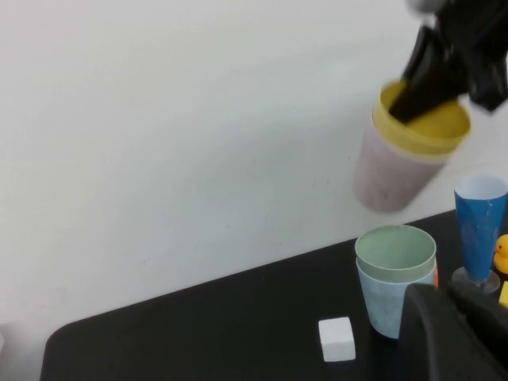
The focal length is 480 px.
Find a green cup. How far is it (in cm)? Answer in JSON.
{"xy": [396, 252], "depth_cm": 53.9}
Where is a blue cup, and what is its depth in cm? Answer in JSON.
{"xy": [382, 305], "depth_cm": 49.9}
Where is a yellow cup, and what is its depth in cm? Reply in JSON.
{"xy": [429, 126], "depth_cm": 37.5}
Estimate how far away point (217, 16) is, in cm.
53.3
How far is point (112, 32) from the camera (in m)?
0.511
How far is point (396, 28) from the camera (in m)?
0.599
